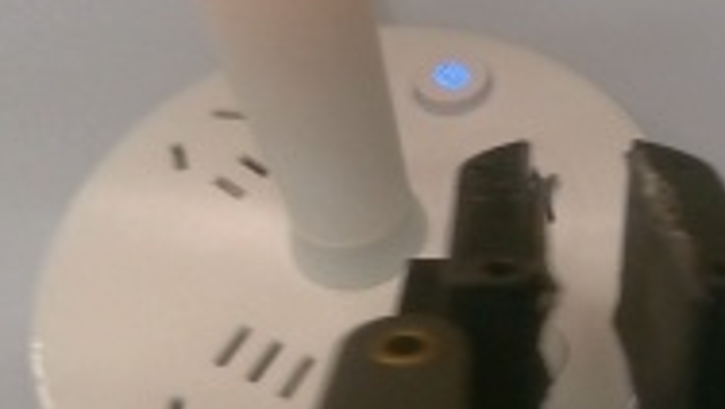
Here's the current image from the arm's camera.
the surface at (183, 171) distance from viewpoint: 16.9 centimetres
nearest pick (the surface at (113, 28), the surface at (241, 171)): The surface at (241, 171)
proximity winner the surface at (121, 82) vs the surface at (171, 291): The surface at (171, 291)
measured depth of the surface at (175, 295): 15.2 centimetres
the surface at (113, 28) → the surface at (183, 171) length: 9.8 centimetres
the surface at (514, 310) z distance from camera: 7.6 centimetres
